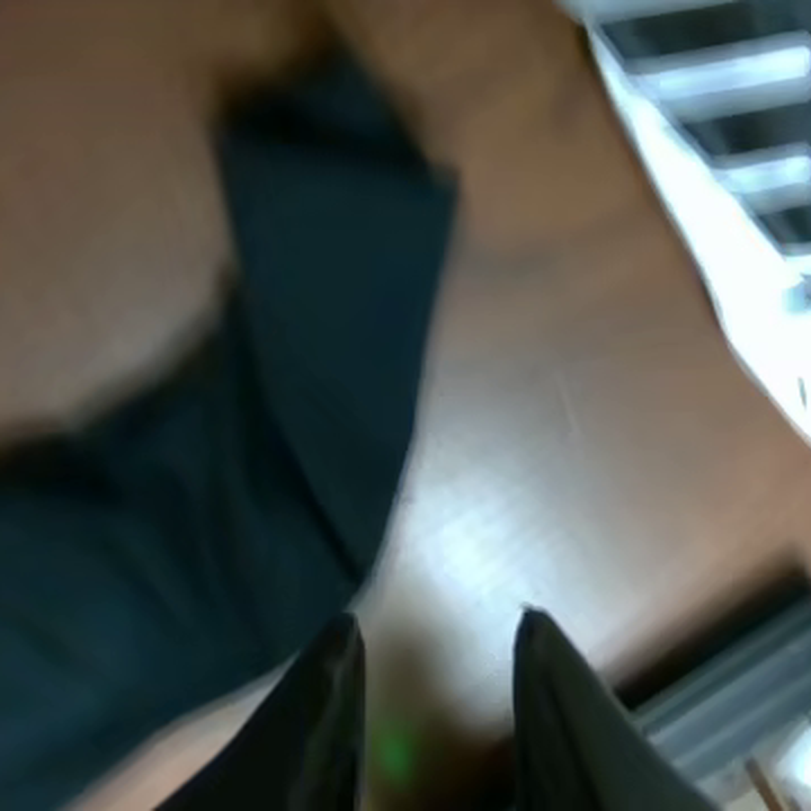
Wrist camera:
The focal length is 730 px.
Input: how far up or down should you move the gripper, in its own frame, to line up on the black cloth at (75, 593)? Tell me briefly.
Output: You'd move 8.9 cm down.
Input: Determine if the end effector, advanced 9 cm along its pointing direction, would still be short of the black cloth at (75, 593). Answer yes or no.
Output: yes
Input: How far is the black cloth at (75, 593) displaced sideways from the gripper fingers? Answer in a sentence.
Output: For the fingers to line up with the black cloth at (75, 593), the hand should shift 12.2 cm to the left.
